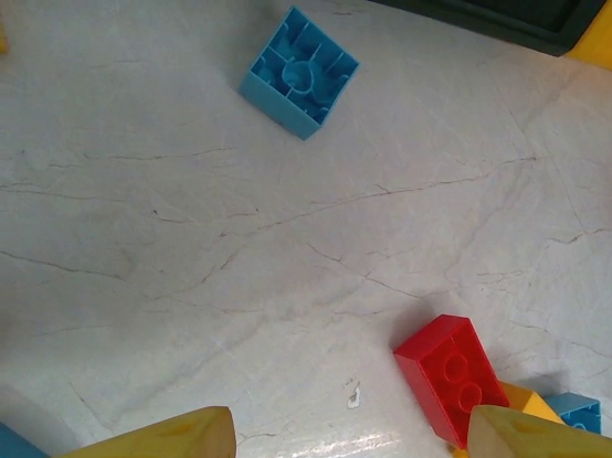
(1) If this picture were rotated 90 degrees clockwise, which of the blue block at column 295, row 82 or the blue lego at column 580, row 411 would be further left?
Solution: The blue lego.
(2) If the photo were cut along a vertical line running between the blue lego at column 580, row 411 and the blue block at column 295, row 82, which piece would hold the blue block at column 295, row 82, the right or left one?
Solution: Left.
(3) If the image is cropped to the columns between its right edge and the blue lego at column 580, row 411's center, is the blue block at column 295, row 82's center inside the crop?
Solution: No.
